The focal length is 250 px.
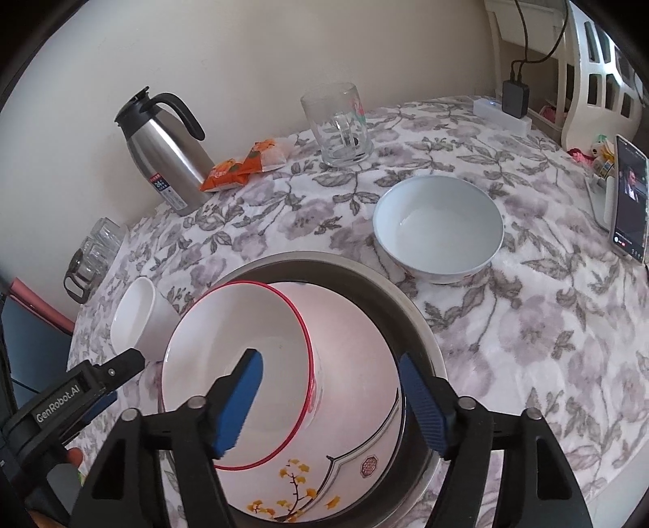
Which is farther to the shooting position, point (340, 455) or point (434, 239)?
point (434, 239)

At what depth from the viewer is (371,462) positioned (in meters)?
0.123

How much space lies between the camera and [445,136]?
0.319 metres

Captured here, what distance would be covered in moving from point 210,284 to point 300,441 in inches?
9.37

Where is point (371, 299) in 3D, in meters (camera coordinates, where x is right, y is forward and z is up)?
(0.028, 0.166, -0.008)

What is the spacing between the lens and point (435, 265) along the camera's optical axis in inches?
8.18

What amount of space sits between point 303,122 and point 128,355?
535 millimetres

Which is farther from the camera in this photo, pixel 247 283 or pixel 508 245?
pixel 508 245

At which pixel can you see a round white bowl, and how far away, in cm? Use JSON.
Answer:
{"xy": [438, 231], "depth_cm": 21.6}

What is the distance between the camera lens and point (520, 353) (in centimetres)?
16.0

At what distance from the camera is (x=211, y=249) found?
1.127ft

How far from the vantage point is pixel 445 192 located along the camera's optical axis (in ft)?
0.694

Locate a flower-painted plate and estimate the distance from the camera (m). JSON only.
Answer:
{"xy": [345, 466], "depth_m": 0.133}

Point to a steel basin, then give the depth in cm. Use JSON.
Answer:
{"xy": [405, 301], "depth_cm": 15.5}

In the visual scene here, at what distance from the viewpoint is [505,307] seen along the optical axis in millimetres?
183

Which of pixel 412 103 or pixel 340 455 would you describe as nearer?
pixel 340 455

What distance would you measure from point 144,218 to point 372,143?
0.628 metres

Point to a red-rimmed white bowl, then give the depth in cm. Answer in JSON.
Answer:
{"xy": [227, 346], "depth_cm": 17.8}

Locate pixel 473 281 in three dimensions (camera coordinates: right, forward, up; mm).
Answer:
(133, 203, 4)

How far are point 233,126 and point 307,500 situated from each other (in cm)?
62.5

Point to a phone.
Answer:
(629,203)

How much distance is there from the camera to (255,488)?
0.133m

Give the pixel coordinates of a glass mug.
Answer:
(339, 126)
